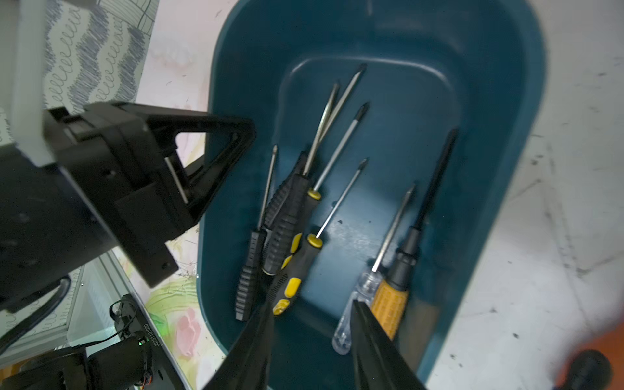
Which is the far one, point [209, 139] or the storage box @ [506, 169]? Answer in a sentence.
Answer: Given point [209, 139] and the storage box @ [506, 169], the farther one from the lens is point [209, 139].
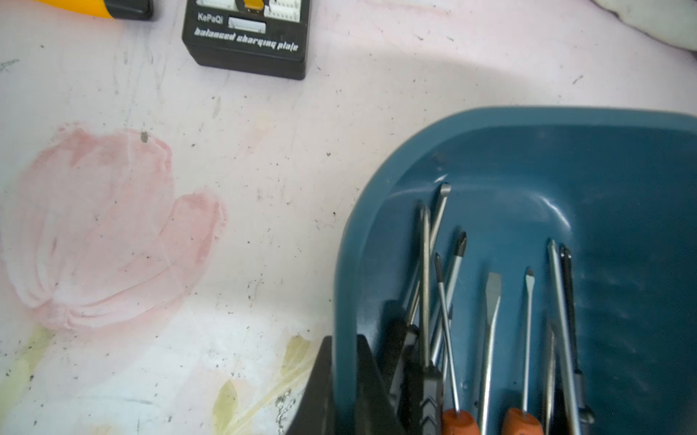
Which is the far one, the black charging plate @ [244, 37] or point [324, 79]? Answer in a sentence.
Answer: Given the black charging plate @ [244, 37] and point [324, 79], the farther one from the lens is point [324, 79].
